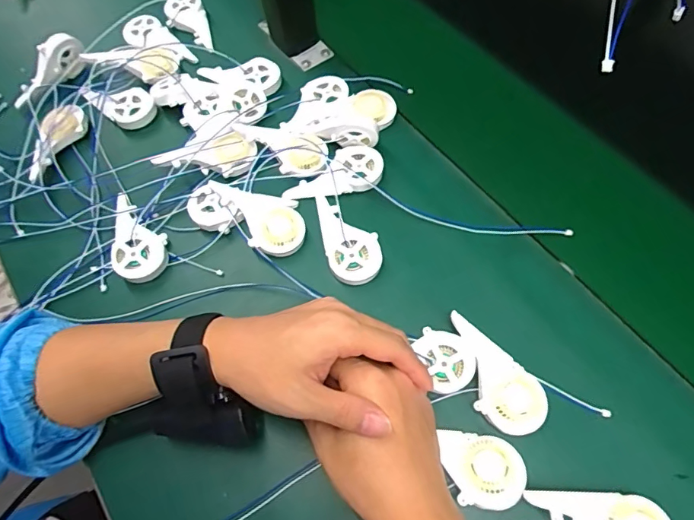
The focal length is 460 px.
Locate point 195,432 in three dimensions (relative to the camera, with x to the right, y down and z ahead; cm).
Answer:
(-10.9, 12.4, 33.1)

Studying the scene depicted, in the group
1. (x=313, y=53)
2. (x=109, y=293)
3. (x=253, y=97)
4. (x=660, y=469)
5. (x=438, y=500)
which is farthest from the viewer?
(x=313, y=53)

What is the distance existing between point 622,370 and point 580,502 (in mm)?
105

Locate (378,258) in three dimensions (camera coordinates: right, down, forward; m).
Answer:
(0.026, -0.001, 0.382)

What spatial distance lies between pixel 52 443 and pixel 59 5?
0.575 meters

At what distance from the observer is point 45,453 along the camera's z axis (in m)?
0.308

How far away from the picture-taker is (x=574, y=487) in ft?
0.986

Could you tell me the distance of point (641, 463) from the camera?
311 millimetres

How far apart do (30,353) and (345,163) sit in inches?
11.11

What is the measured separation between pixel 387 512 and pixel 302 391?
8.0 cm

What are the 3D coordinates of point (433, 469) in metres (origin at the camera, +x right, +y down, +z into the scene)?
(0.051, 0.124, 0.273)

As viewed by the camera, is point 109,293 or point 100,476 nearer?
point 100,476

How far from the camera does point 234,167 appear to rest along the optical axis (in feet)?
1.429

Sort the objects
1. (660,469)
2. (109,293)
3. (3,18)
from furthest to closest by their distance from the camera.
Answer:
1. (3,18)
2. (109,293)
3. (660,469)

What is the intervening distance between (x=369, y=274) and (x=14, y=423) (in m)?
0.260

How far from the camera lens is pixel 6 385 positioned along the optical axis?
0.290 m

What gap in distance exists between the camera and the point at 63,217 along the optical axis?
16.99 inches

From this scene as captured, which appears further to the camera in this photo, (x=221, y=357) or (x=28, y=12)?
(x=28, y=12)

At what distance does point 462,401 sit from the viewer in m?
0.338

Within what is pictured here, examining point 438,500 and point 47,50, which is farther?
point 47,50

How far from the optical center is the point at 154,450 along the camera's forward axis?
34.0 cm

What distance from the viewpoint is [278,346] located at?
280 mm

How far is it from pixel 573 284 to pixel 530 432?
5.05 inches
